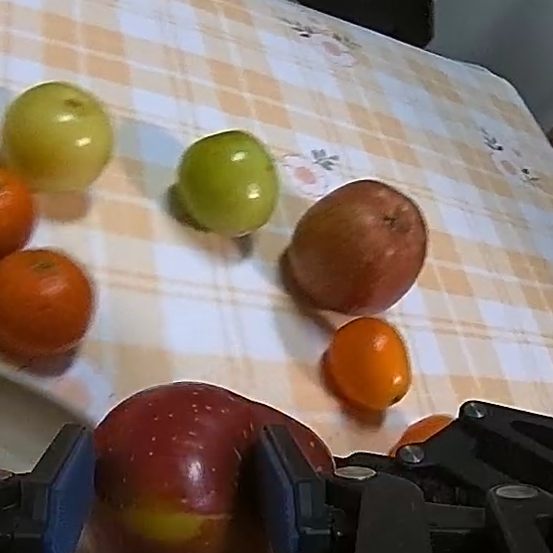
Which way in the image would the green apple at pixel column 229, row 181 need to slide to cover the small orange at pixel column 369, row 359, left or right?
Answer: Right.
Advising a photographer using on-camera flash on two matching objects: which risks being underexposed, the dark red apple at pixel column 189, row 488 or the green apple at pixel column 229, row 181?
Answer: The green apple.
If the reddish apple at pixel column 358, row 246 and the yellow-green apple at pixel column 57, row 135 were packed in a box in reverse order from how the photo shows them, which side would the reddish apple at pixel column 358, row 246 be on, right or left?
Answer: Left.
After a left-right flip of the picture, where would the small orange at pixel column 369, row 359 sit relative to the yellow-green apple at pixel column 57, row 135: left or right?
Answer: Left.
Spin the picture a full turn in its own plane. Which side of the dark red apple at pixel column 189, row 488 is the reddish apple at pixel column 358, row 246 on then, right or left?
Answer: Right.
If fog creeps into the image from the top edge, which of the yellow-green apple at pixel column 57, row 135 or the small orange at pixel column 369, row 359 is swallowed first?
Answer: The yellow-green apple.
